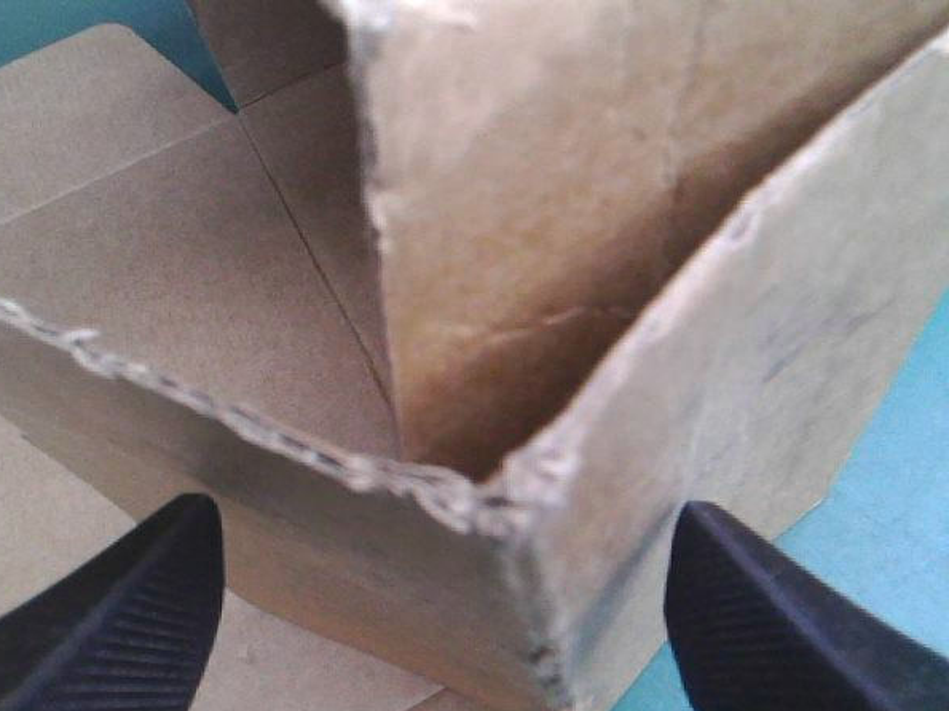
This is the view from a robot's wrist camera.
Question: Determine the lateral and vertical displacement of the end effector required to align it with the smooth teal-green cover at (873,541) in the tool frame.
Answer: right by 12.3 centimeters, down by 6.0 centimeters

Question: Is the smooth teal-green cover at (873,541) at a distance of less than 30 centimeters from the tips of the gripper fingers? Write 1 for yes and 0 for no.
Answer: 1

